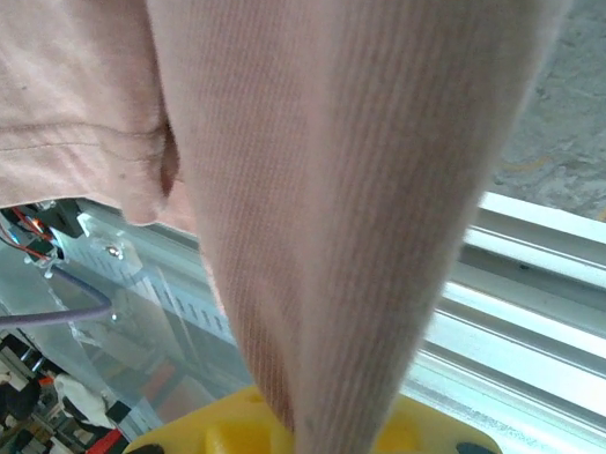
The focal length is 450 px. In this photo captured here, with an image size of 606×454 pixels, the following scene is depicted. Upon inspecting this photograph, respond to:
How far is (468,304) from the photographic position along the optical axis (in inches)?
6.02

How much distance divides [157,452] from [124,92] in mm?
97

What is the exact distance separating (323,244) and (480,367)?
0.453 feet

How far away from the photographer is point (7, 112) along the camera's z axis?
152 millimetres

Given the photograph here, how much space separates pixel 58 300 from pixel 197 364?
8.81 inches

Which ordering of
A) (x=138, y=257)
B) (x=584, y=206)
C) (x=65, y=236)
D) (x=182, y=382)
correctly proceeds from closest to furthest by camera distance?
(x=584, y=206) < (x=138, y=257) < (x=65, y=236) < (x=182, y=382)

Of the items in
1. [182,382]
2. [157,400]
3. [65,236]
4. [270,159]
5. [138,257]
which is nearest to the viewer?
[270,159]

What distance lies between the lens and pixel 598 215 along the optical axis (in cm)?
10.8

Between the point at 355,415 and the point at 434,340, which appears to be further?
the point at 434,340

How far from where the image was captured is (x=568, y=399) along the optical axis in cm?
15.6

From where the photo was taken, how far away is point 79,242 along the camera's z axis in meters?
0.326

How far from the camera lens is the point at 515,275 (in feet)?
0.444

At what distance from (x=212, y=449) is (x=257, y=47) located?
0.228ft

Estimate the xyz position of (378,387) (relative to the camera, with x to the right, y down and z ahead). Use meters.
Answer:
(0.010, 0.022, 0.061)

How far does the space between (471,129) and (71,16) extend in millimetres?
112

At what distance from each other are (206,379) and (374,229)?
35.5cm

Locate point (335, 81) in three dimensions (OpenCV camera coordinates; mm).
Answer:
(4, -18, 57)

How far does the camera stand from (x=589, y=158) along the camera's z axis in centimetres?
10.1

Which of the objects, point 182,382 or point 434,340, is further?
point 182,382

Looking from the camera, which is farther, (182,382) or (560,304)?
(182,382)

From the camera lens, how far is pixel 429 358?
185 millimetres

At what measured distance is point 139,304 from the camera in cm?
34.2

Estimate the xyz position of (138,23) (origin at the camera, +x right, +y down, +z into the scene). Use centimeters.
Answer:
(-4.4, -5.4, 12.0)
